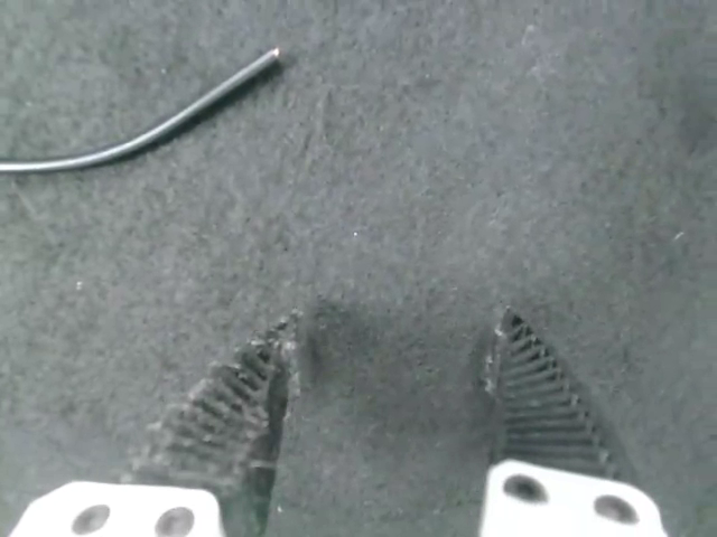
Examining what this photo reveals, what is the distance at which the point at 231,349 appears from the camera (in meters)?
0.132

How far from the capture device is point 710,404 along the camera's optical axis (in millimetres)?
142

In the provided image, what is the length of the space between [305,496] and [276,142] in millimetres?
96

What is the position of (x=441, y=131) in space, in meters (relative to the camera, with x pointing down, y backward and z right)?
(-0.032, -0.125, 0.022)

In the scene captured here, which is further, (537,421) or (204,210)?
(204,210)

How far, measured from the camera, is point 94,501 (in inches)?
2.86

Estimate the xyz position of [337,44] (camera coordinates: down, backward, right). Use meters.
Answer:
(-0.051, -0.120, -0.003)

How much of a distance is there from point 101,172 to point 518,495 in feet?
0.366

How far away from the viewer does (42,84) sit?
117mm

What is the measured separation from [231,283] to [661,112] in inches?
4.56

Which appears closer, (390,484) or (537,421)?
(537,421)

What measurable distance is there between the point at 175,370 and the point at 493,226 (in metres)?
0.090

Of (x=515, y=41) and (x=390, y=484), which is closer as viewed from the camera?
(x=515, y=41)

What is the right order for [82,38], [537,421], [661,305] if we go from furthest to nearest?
[661,305], [82,38], [537,421]

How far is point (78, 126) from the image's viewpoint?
11.9cm

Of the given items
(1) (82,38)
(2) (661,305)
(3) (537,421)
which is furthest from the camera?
(2) (661,305)

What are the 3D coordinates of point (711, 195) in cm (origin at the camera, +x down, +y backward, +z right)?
(-1.7, -13.1, 9.3)

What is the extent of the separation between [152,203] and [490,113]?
8.5cm

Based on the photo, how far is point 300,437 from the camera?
138 mm

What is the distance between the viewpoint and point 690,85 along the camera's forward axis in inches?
4.94

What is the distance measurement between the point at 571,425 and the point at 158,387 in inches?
3.89

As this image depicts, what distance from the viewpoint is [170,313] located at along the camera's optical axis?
5.11 inches

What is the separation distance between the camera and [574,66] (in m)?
0.123
